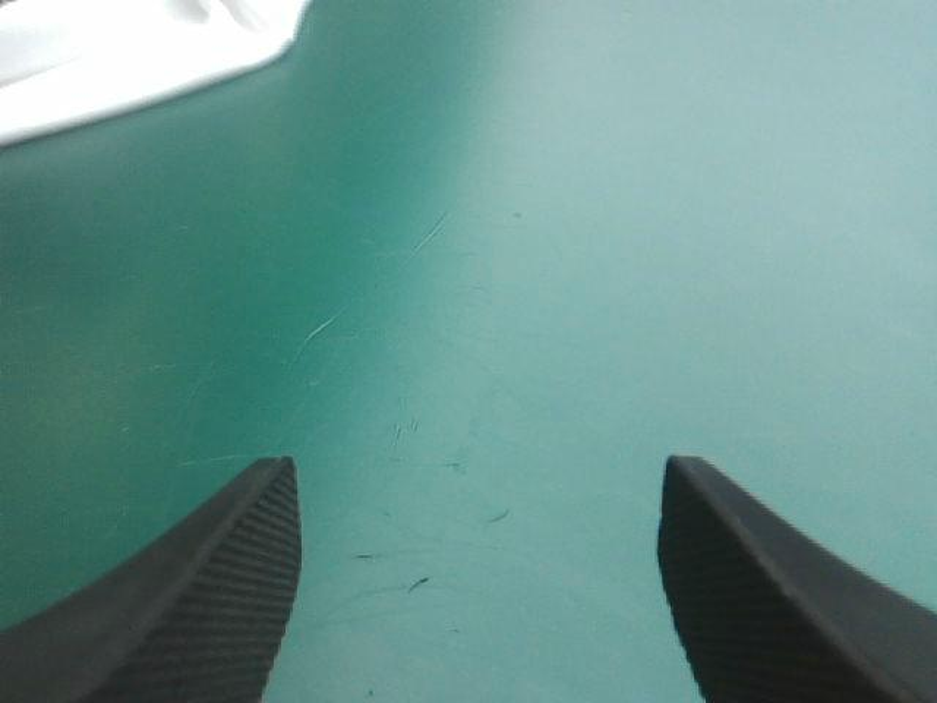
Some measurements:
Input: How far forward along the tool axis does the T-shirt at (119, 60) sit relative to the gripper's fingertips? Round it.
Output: 31 cm.
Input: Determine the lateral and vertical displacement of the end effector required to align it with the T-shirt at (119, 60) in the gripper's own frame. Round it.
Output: Left by 19 cm, then up by 6 cm.
